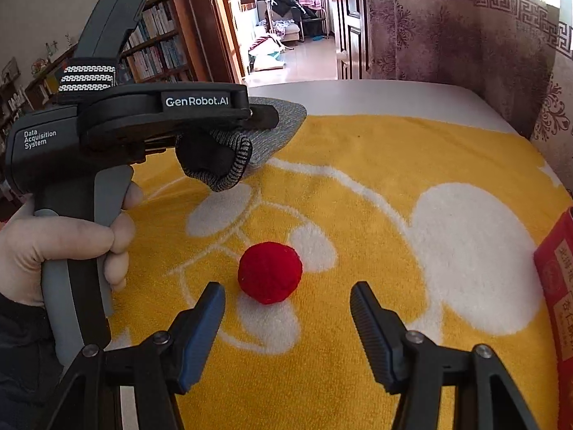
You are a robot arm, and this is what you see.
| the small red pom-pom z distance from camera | 6 in |
